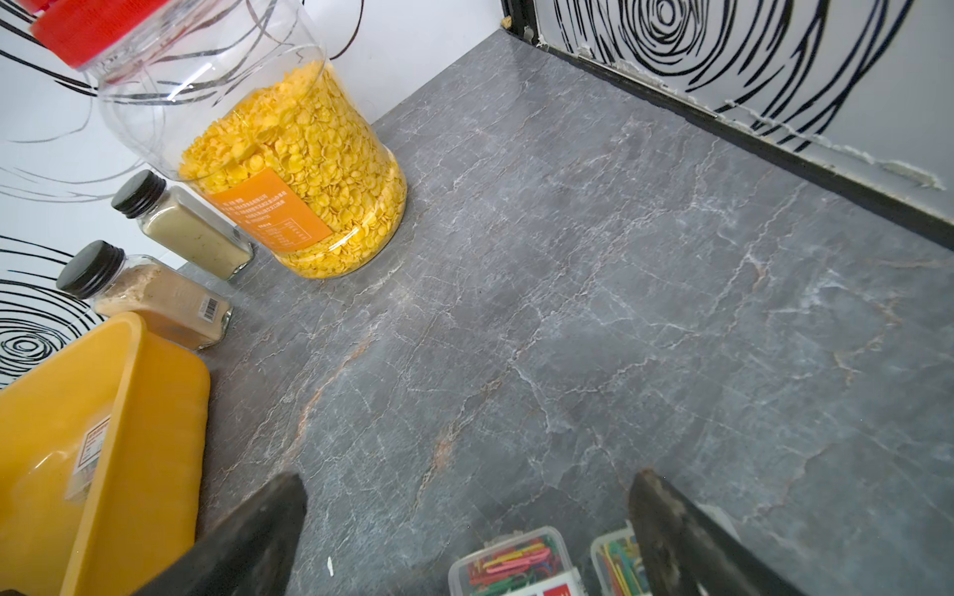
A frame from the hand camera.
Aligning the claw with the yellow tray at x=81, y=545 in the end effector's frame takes 0.189 m to the left and 0.086 m down.
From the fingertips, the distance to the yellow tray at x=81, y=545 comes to 0.210 m.
